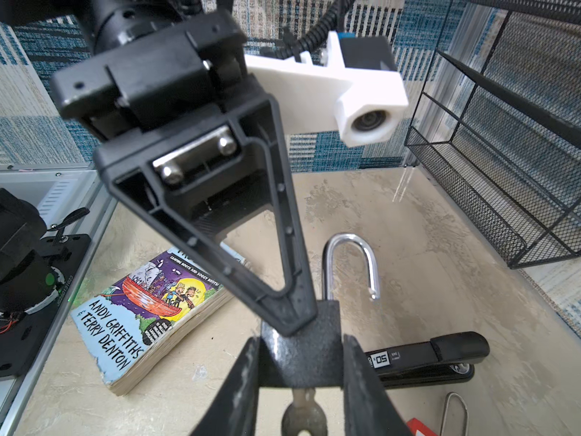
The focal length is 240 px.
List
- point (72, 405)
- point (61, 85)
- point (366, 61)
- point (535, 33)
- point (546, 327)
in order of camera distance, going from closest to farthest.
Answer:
point (61, 85) < point (366, 61) < point (72, 405) < point (546, 327) < point (535, 33)

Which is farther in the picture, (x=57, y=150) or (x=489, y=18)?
(x=57, y=150)

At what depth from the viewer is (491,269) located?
16.86 inches

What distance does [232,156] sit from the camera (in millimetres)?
99

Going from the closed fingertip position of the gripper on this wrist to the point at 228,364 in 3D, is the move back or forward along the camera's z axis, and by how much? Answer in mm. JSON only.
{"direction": "forward", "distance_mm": 215}

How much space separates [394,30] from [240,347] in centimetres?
61.7

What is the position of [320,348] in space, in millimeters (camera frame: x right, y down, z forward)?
(11, 45, 90)

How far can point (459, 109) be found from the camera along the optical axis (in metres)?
0.543

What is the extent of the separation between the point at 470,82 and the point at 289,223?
2.084 feet

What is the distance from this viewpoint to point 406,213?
519 mm

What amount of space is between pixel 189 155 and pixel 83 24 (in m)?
0.100

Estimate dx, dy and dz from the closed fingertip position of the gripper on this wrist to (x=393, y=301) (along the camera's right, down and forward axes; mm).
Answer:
(158, 72, 282)

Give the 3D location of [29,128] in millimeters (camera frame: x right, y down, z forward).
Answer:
(-523, -168, 516)

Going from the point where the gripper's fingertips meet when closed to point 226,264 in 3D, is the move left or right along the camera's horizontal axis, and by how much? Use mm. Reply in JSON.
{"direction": "left", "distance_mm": 26}

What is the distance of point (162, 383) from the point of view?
0.293m

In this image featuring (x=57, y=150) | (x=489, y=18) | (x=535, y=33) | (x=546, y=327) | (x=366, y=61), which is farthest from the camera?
(x=57, y=150)

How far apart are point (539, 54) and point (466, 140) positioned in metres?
0.170

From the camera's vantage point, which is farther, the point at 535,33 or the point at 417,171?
the point at 417,171

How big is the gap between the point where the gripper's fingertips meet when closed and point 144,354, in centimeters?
26.4

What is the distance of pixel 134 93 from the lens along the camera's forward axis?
0.262 feet

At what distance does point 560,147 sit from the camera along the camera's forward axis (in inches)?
14.64

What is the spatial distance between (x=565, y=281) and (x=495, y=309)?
13.4 centimetres

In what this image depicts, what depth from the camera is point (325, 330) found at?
92mm

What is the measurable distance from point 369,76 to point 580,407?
1.517ft

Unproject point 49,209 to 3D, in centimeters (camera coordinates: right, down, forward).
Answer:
(-43.7, -1.4, 46.7)

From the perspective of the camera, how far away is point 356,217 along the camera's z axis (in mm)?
501

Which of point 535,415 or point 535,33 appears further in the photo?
point 535,33
